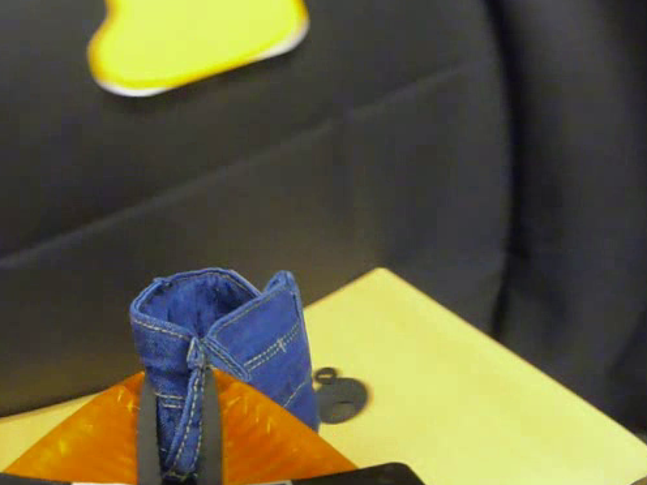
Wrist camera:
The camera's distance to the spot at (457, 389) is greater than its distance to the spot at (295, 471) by 0.406 meters.
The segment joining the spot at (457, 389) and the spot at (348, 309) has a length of 0.235 meters.
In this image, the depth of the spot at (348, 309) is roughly 0.653 meters.
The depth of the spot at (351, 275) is 0.685 meters.
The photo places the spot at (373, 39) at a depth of 0.517 meters.
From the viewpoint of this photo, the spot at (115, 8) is 0.311 meters away.
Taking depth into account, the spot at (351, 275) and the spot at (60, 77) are 0.533 meters apart.
